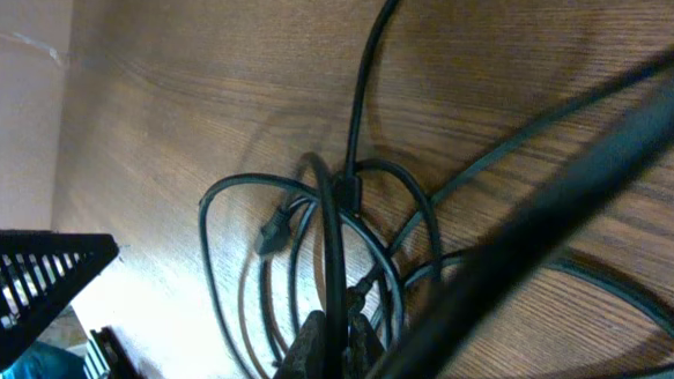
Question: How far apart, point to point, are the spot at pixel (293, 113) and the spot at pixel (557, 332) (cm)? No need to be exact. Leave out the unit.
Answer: 20

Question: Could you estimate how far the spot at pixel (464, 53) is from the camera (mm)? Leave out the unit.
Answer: 179

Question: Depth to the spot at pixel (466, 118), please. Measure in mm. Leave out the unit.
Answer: 177

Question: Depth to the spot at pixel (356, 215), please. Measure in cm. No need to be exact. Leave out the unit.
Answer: 21

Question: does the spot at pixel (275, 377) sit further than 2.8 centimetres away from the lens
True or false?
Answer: True

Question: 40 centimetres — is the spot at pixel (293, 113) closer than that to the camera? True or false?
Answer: True

